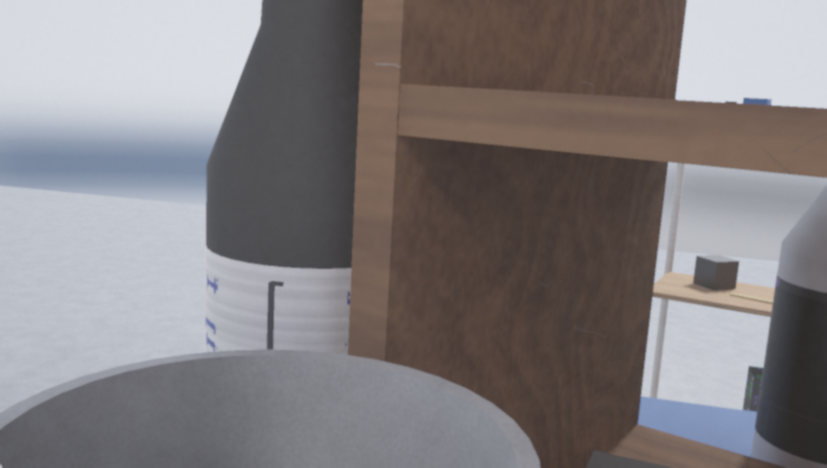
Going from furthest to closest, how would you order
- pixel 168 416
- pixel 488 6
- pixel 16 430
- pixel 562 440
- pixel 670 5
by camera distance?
pixel 670 5, pixel 562 440, pixel 488 6, pixel 168 416, pixel 16 430

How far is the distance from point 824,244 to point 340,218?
0.747 feet

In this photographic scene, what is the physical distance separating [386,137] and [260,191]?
0.039m

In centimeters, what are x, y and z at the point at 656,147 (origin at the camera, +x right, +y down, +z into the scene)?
(4.6, -1.6, 14.9)

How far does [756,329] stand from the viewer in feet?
9.927

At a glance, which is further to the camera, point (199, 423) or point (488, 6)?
point (488, 6)

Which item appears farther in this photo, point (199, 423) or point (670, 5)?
point (670, 5)

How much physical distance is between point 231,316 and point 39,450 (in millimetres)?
98

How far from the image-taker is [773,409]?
0.352 metres

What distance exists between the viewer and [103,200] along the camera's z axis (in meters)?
5.108

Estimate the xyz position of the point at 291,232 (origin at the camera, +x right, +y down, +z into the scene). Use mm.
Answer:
(-31, 0, 203)

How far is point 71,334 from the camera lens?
99.01 inches

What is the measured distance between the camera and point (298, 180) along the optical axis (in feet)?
0.657

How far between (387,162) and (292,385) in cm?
6.3

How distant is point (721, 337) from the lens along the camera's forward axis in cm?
288.6

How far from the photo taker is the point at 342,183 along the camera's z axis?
20.2 cm

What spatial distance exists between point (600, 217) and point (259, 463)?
18.7 centimetres

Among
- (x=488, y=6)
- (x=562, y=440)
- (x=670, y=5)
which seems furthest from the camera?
(x=670, y=5)

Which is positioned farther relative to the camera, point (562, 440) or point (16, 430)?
point (562, 440)

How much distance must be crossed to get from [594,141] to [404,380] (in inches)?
2.38

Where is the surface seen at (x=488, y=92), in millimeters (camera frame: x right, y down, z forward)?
(16, -30, 168)

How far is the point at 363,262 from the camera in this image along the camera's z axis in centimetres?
19.2

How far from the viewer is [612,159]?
29.7 centimetres
